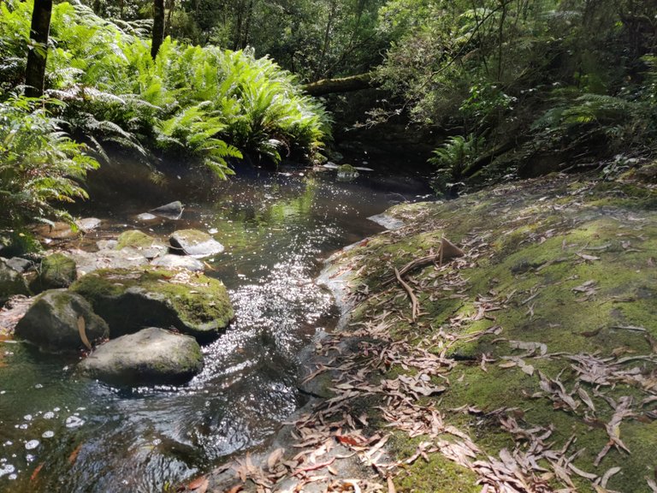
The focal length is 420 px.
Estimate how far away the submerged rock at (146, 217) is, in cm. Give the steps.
Edges: (136, 217), (157, 217)
Actual size ≈ 35.2 cm
Size in the image = 157 - 136 = 21 px
Distance from the camera = focal length * actual size / size in the image = 420 * 35.2 / 21 = 704.0 cm
